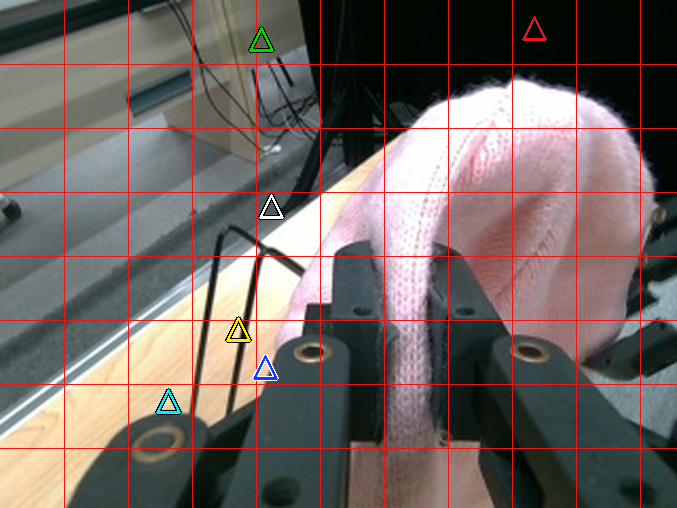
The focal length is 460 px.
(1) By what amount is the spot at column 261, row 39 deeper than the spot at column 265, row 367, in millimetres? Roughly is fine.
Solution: With the spot at column 265, row 367 set to zero depth, the spot at column 261, row 39 sits at 1154 mm.
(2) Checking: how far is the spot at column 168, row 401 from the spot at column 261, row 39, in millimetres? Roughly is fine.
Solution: Taking depth into account, the spot at column 168, row 401 and the spot at column 261, row 39 are 1432 mm apart.
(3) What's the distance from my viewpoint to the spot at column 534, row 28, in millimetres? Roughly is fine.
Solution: The spot at column 534, row 28 lies at roughly 1160 mm from the camera.
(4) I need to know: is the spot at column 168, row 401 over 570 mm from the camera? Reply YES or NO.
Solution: NO.
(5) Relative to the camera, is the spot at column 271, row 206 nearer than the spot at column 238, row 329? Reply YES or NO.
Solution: NO.
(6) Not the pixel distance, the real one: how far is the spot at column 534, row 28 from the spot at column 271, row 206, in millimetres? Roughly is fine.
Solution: The direct distance between the spot at column 534, row 28 and the spot at column 271, row 206 works out to 893 mm.
